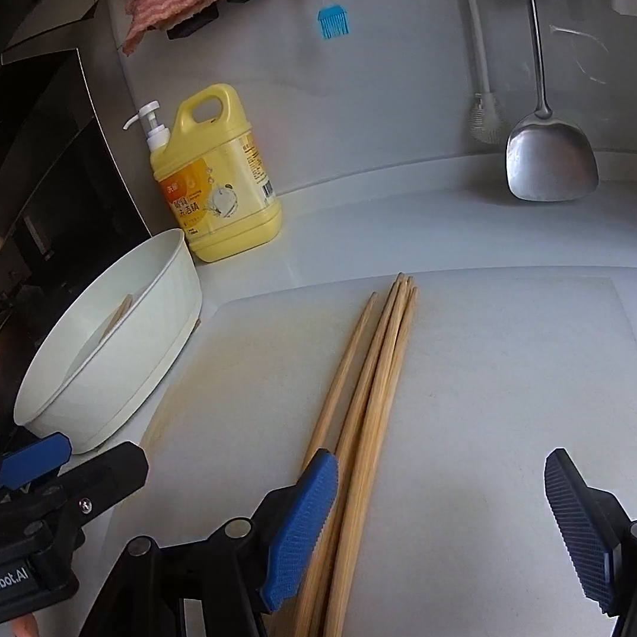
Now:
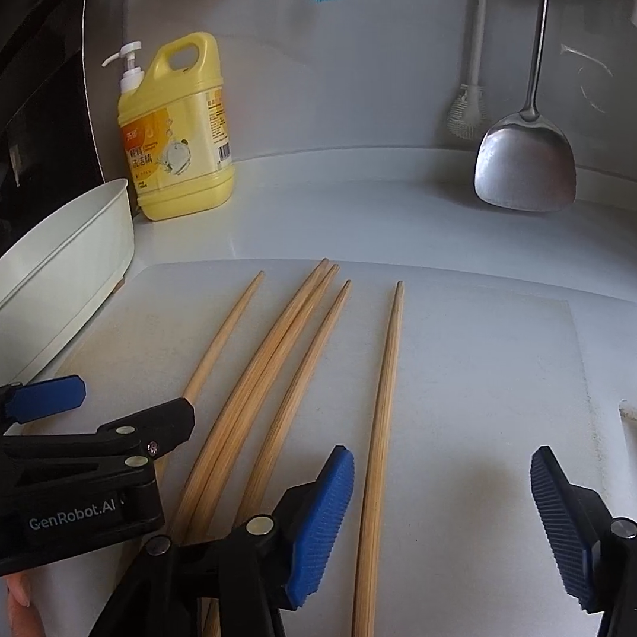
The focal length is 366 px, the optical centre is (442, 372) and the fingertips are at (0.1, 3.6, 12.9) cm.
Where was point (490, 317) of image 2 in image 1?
[548, 303]
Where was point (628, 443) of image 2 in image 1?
out of view
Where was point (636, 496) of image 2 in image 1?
out of view
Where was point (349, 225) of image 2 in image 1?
[404, 239]
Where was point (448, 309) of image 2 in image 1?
[511, 301]
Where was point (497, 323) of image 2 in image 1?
[555, 307]
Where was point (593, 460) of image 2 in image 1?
out of view
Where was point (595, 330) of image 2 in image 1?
out of view
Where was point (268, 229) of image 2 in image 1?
[330, 254]
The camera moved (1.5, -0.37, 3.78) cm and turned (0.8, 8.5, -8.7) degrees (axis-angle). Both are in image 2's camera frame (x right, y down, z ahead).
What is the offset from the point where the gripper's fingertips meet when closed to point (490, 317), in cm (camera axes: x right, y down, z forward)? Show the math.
In image 1: (548, 303)
Lens distortion: too large to triangulate
Depth ≈ 19.0 cm
Right of the camera = (x - centre x) * depth / focal length = (490 - 442) * 19.0 / 366 = 2.5 cm
Down from the camera = (y - centre y) * depth / focal length = (317 - 372) * 19.0 / 366 = -2.9 cm
From the fingertips = (right, down, depth) - fingertips = (2.5, -2.9, 19.0) - (0.1, 3.6, 12.9) = (2.4, -6.5, 6.1) cm
Between the fingers? no
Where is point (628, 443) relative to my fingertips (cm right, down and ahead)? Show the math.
In image 1: out of view, so can't triangulate
Depth ≈ 14.4 cm
Right of the camera ≈ 8.2 cm
Down from the camera ≈ 3.1 cm
From the fingertips = (right, down, depth) - fingertips = (8.2, 3.1, 14.4) - (0.1, 3.6, 12.9) = (8.1, -0.5, 1.5) cm
Between the fingers? no
